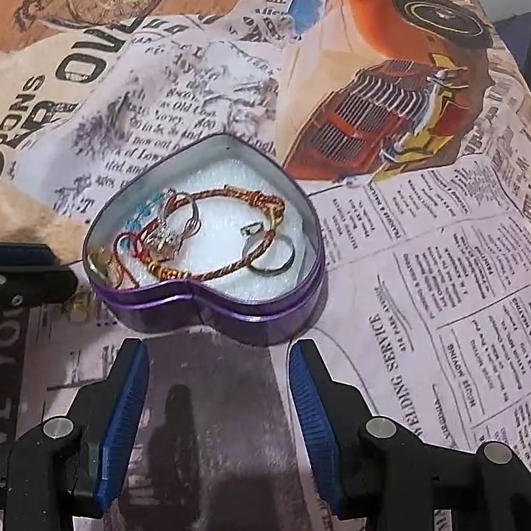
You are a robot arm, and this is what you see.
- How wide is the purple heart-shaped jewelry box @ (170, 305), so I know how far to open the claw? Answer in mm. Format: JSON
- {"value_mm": 95}
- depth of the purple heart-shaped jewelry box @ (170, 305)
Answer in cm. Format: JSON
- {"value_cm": 15.9}
